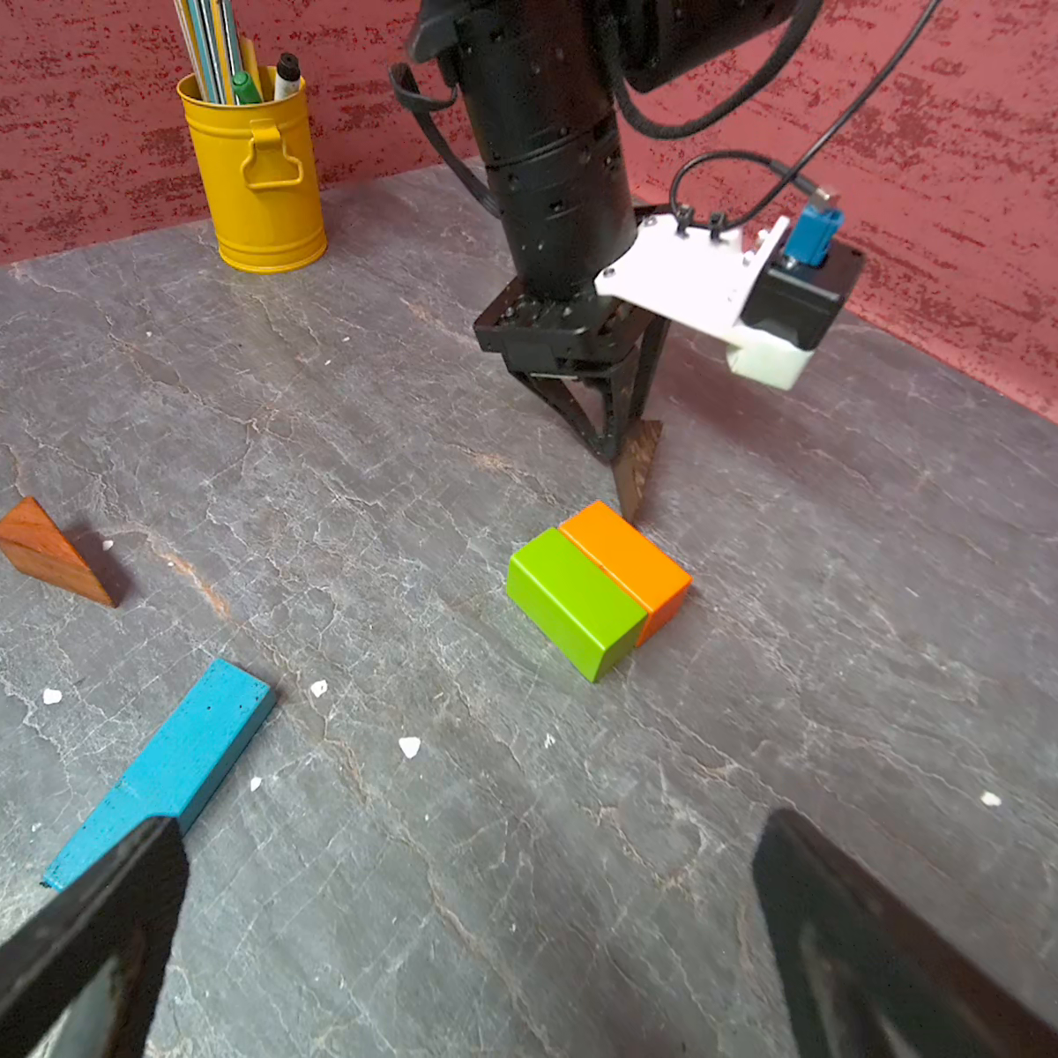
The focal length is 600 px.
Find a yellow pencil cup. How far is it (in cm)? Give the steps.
Pixel: (251, 141)
Edges: (202, 178), (314, 163)
Span in pixels = sqrt((314 - 202)^2 + (178 - 163)^2) = 113 px
Real span ≈ 8.5 cm
Depth = focal length * real span / span in pixels = 600 * 8.5 / 113 = 45.1 cm
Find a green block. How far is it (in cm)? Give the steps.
Pixel: (569, 597)
Edges: (542, 630), (604, 572)
Span in pixels = sqrt((604 - 542)^2 + (630 - 572)^2) = 85 px
Real span ≈ 3.8 cm
Depth = focal length * real span / span in pixels = 600 * 3.8 / 85 = 26.8 cm
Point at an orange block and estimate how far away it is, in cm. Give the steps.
Pixel: (657, 582)
Edges: (592, 504), (670, 618)
Span in pixels = sqrt((670 - 592)^2 + (618 - 504)^2) = 138 px
Real span ≈ 6.3 cm
Depth = focal length * real span / span in pixels = 600 * 6.3 / 138 = 27.4 cm
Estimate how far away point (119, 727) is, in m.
0.25
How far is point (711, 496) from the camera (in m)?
0.35
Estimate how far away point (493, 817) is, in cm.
23.5
